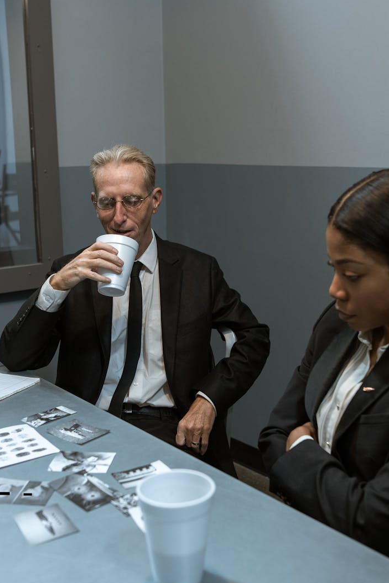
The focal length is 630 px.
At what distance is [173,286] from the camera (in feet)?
6.72

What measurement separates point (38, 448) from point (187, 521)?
2.06ft

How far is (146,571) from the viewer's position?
93 cm

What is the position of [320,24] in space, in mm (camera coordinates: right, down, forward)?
(489, -1035, 2456)

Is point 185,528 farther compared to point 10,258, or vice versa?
point 10,258

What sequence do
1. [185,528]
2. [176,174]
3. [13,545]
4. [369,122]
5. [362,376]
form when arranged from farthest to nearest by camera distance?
[176,174], [369,122], [362,376], [13,545], [185,528]

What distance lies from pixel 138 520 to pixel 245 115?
2149 mm

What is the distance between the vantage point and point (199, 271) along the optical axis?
2.10 m

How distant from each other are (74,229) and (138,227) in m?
1.09

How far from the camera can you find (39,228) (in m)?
2.81

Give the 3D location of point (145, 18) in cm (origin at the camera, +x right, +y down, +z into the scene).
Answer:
(-24, -134, 311)

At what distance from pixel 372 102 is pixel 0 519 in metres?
1.92

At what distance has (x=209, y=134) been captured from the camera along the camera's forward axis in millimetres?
3022

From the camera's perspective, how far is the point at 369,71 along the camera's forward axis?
231 centimetres

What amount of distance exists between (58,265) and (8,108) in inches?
39.1

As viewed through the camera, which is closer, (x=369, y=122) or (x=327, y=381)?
(x=327, y=381)

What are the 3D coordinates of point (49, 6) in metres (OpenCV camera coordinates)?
(-0.61, -1.21, 2.70)

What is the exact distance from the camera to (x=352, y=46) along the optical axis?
2.35 m

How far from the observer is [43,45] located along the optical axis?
2704 mm

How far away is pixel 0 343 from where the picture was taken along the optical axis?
197 centimetres

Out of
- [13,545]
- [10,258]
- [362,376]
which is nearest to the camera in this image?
[13,545]

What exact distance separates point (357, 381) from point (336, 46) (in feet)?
5.12

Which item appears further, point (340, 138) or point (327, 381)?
point (340, 138)
